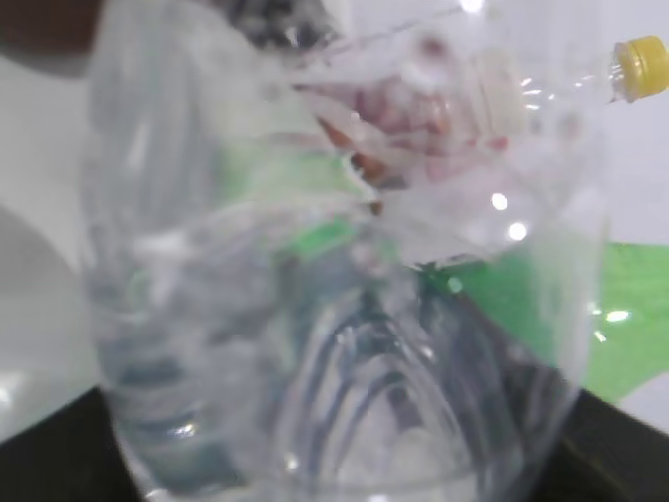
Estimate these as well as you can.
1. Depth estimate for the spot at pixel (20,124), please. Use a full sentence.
The estimated depth of the spot at pixel (20,124) from the camera is 16.8 cm.
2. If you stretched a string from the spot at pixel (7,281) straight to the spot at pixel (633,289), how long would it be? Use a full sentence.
The vector from the spot at pixel (7,281) to the spot at pixel (633,289) has a length of 33.5 cm.
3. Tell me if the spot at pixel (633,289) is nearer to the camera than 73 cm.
Yep
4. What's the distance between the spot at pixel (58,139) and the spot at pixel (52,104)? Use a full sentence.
Going straight from the spot at pixel (58,139) to the spot at pixel (52,104) covers 1.4 cm.
